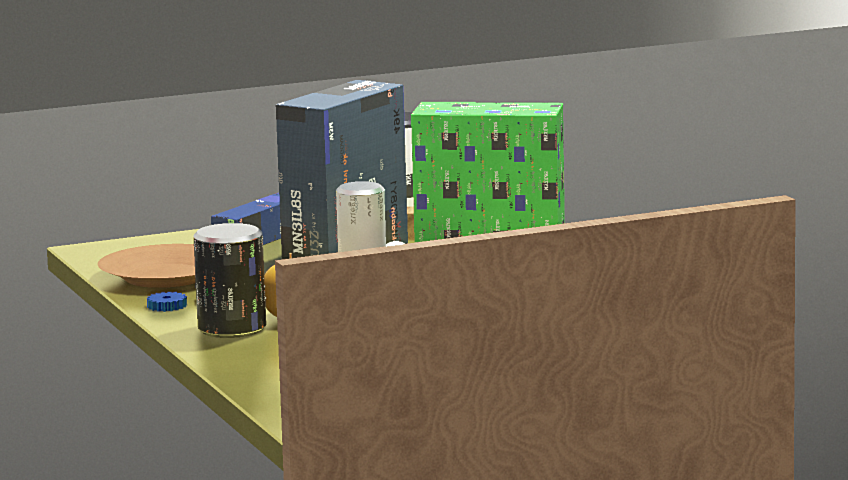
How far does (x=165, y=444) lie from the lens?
4994 millimetres

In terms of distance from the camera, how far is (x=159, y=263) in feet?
10.95

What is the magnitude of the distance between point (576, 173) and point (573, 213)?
1.349 ft

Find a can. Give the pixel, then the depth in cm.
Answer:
(229, 280), 302.2 cm

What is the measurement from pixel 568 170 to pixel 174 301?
12.801 ft

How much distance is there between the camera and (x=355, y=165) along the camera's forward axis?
3267 mm

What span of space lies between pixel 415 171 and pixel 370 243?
0.09m

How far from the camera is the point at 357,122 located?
326.1cm

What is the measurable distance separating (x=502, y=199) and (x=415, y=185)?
0.10 meters

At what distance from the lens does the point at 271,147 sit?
734.4 centimetres

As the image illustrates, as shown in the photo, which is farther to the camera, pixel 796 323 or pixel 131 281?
pixel 796 323

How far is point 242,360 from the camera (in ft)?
9.71

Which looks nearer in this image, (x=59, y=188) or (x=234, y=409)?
(x=234, y=409)

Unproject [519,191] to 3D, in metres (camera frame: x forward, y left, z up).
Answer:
(3.101, -0.104, 0.053)

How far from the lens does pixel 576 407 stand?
9.016 feet

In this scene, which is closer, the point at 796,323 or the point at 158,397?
the point at 158,397

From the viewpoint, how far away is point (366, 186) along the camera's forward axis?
10.257ft

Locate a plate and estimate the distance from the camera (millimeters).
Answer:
[153,265], 3333 millimeters

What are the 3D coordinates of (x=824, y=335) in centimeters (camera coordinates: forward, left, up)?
(554.3, -78.0, -18.6)
